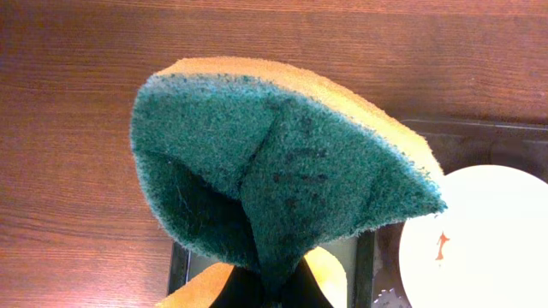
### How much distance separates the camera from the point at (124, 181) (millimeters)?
304

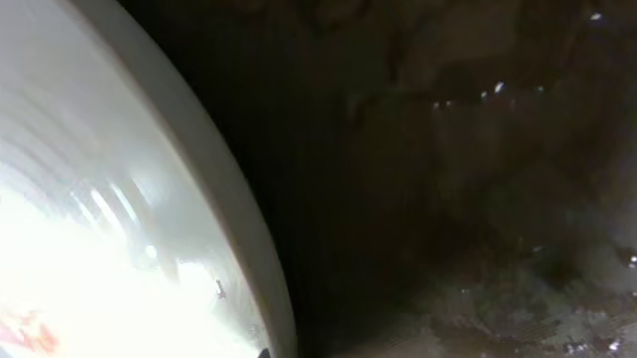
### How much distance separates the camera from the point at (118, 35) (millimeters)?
88

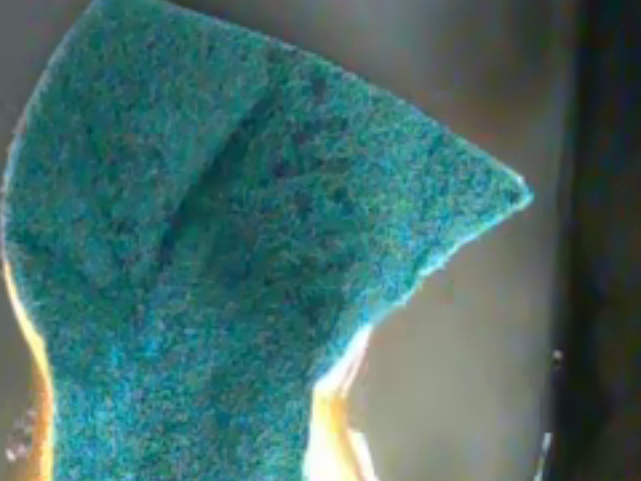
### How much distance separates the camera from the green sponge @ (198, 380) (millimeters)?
126

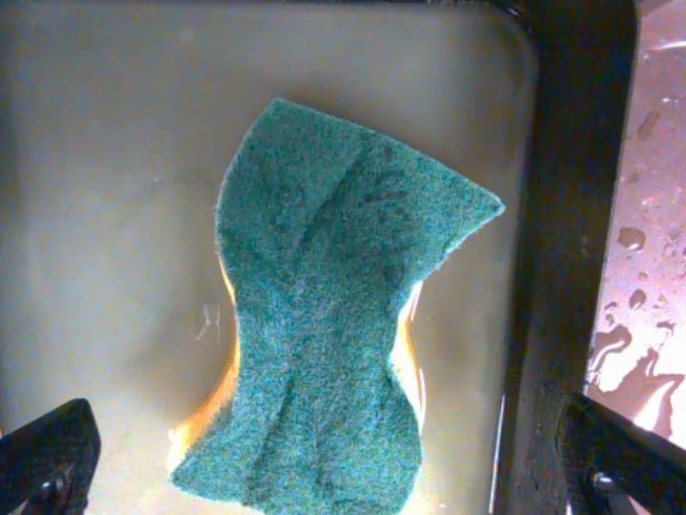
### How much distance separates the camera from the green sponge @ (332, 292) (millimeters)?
126

